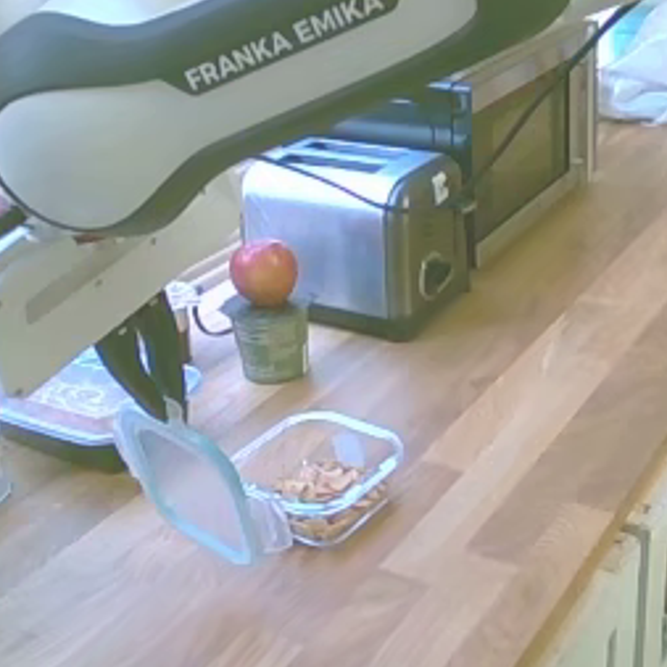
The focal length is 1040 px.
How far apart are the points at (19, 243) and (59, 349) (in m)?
0.065
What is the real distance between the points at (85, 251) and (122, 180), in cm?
18.3
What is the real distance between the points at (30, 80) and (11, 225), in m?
0.173
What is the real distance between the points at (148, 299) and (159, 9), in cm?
24.8
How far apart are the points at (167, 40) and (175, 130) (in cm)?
3.4
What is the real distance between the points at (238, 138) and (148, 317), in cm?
27.2
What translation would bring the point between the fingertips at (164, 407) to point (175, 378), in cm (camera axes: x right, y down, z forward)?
1.1, -2.0, -1.8
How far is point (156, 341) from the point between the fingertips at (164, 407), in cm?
6.2
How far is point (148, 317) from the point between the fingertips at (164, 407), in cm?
8.1
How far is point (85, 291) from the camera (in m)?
0.591
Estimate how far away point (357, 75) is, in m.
0.383
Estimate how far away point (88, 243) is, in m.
0.575
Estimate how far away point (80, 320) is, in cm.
59.4
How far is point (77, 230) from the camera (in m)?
0.435
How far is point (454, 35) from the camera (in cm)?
37.1
